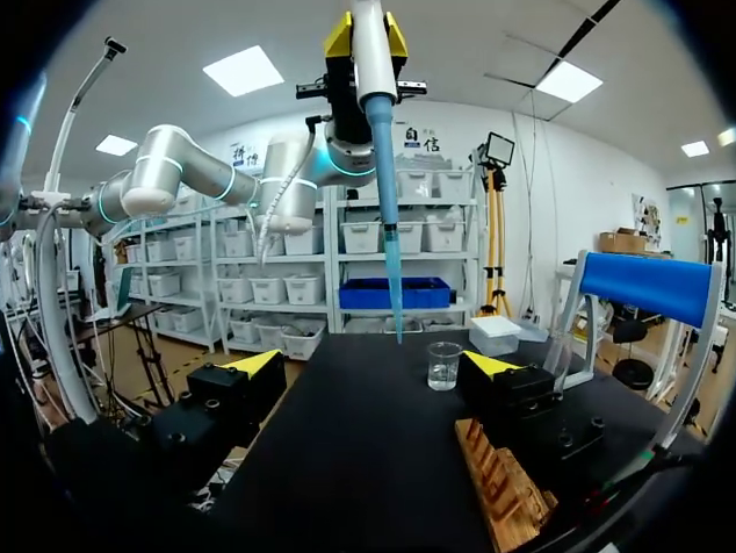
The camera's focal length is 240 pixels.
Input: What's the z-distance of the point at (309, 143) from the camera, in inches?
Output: 11.9
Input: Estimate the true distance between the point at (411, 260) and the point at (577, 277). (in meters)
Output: 2.071
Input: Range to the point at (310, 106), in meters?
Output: 2.213
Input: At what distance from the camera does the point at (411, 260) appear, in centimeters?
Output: 236.8
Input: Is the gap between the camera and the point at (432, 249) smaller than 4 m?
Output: yep
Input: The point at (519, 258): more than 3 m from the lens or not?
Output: nope
